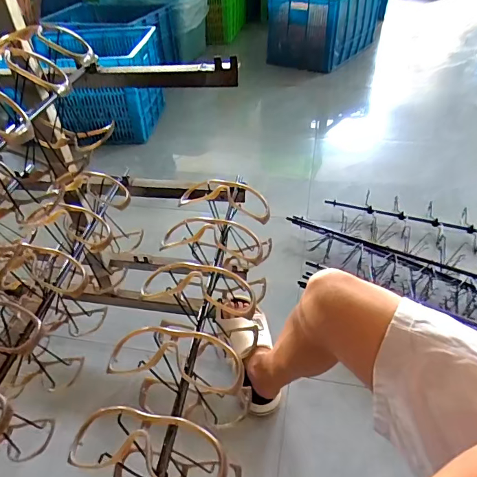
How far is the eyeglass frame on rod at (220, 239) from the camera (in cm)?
54.8
